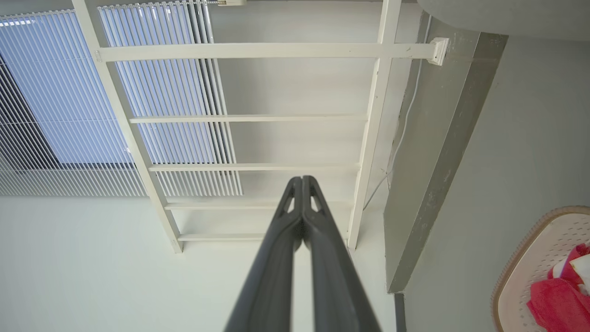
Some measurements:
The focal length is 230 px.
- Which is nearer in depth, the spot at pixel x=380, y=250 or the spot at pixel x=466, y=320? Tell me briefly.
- The spot at pixel x=466, y=320 is in front.
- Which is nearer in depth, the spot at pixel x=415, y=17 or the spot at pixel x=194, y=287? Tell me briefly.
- The spot at pixel x=415, y=17 is in front.
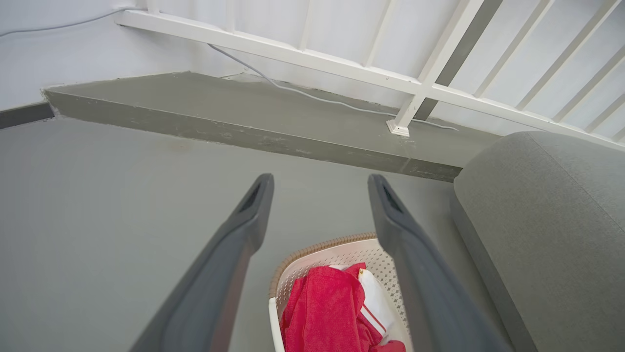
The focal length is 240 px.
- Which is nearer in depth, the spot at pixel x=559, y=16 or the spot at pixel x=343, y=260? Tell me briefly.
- The spot at pixel x=343, y=260 is in front.
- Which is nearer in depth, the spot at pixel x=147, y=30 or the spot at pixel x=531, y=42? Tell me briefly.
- The spot at pixel x=147, y=30 is in front.
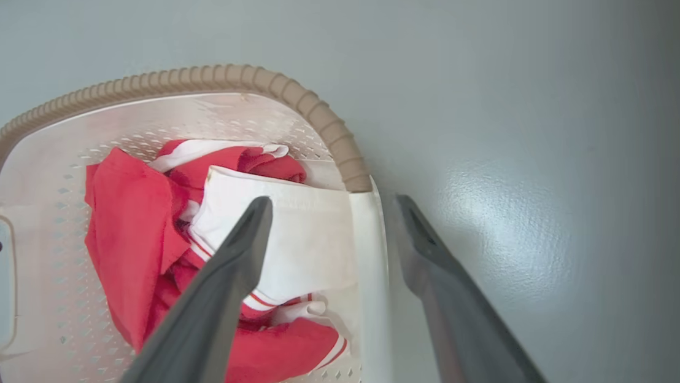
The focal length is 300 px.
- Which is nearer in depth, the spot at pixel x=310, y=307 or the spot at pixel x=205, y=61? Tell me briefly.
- The spot at pixel x=310, y=307 is in front.
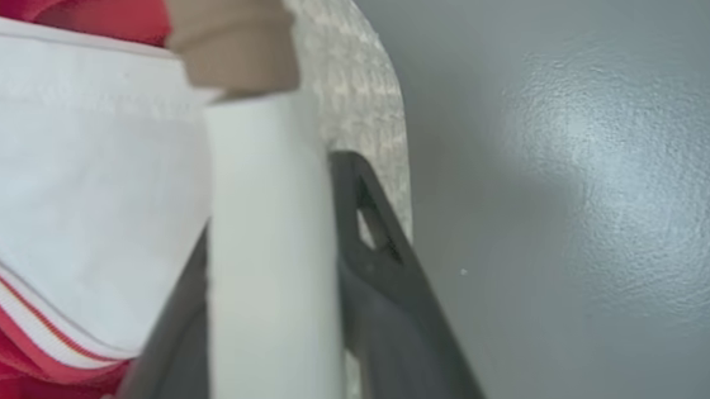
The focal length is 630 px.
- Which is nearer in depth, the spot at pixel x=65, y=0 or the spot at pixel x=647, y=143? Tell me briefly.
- The spot at pixel x=65, y=0 is in front.
